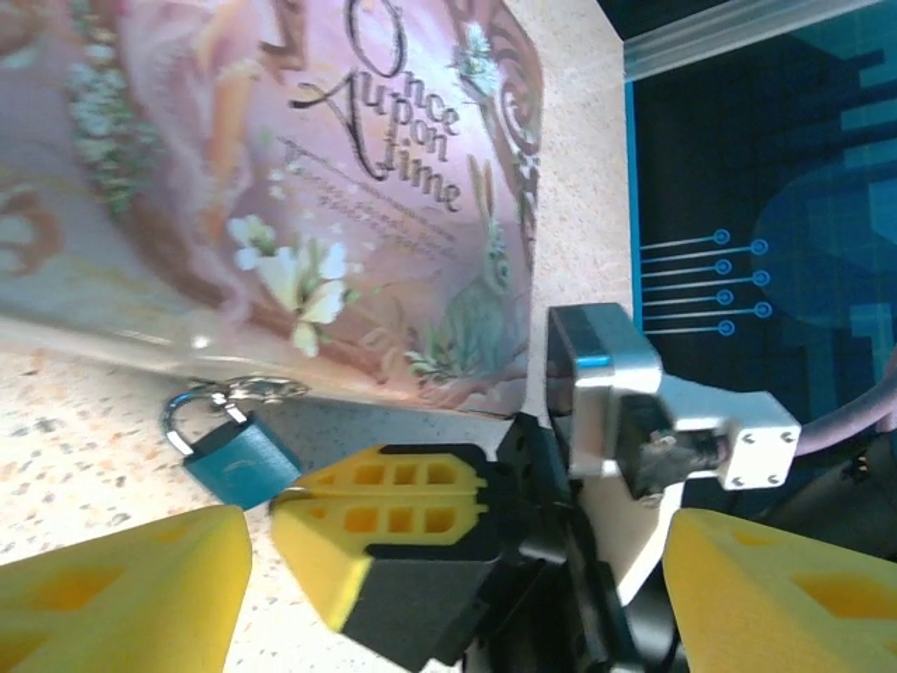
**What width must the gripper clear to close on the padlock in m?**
0.025 meters.

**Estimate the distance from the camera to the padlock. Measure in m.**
0.155 meters.

